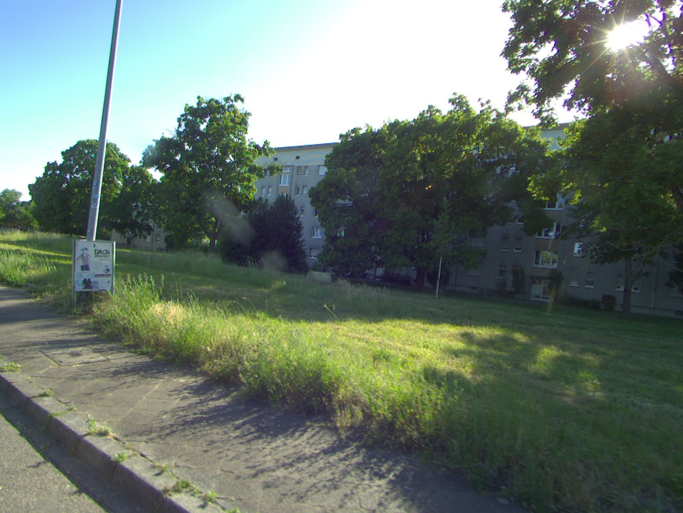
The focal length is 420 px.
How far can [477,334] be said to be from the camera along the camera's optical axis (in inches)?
410

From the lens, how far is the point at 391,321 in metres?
10.9

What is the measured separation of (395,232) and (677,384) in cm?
2249

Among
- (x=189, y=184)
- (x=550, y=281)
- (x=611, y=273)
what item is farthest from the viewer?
(x=550, y=281)

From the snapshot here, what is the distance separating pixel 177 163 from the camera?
29.4 metres

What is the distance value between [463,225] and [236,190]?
1564cm

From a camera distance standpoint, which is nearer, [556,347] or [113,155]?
[556,347]

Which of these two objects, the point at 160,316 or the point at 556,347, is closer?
the point at 160,316

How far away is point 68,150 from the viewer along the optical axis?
2442 inches

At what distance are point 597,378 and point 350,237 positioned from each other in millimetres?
28729

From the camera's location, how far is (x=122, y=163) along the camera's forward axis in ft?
212

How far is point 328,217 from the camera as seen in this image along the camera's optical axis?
1209 inches

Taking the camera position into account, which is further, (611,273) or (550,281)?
(550,281)

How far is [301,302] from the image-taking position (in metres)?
12.7

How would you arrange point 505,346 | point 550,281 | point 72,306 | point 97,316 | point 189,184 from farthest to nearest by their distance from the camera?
point 550,281
point 189,184
point 505,346
point 72,306
point 97,316

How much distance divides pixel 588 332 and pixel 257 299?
10.6 metres

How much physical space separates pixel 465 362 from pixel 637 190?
17.1 ft

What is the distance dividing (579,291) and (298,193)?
1438 inches

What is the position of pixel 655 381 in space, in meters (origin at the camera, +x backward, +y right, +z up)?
(-6.86, 4.96, -1.90)

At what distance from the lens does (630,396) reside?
5.66 metres

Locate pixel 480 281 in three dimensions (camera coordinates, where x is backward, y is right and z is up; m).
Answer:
(-44.16, 14.24, -2.56)

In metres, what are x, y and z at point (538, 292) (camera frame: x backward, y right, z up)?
(-41.41, 18.90, -3.35)

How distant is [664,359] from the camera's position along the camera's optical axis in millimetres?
9709
